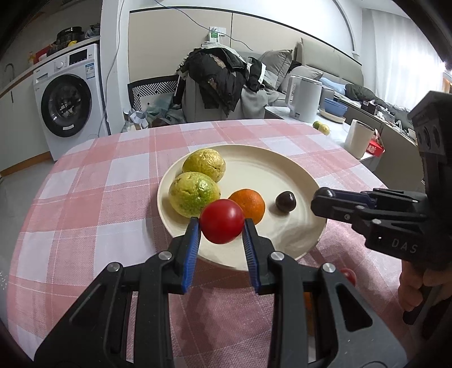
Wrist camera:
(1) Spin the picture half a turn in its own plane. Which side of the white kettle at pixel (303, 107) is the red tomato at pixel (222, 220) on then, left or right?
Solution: right
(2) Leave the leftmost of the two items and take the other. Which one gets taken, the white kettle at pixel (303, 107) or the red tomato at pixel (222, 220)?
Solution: the white kettle
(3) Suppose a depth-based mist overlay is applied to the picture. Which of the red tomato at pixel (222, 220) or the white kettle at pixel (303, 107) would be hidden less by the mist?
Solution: the red tomato
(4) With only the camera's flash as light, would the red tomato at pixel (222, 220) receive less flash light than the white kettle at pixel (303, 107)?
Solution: no
